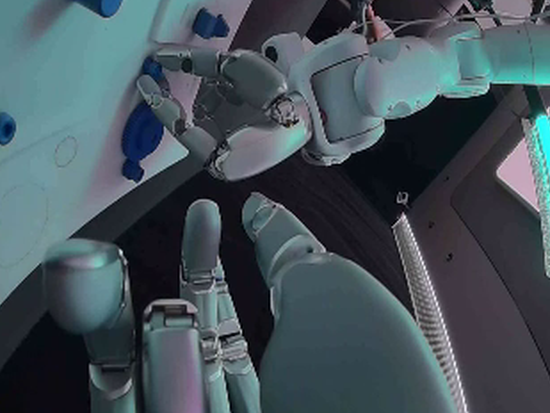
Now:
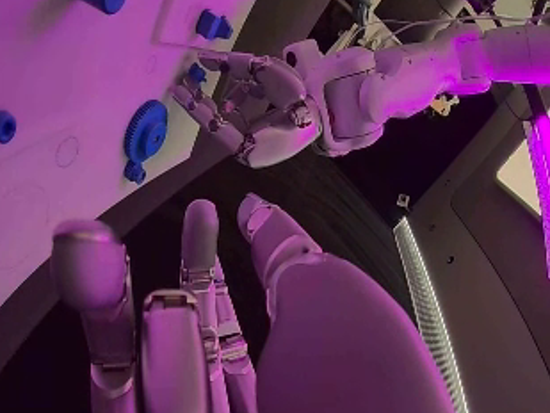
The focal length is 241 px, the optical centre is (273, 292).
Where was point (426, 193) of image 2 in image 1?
[425, 190]
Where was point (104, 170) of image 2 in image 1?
[102, 168]
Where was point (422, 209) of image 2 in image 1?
[421, 206]
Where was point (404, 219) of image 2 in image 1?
[404, 217]
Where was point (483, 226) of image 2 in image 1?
[482, 224]
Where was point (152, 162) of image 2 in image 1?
[150, 161]
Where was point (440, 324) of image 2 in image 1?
[439, 323]
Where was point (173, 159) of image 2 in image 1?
[171, 157]
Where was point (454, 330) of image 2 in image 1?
[454, 328]
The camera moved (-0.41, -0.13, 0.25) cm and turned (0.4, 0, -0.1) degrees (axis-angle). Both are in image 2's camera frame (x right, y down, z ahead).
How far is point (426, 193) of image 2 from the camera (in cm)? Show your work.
Match in image 1: (425, 190)
Lens distortion: too large to triangulate
Depth ~ 247.5 cm
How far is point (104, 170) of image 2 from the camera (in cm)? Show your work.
Match in image 1: (102, 168)
Lens distortion: too large to triangulate
Depth ~ 20.1 cm
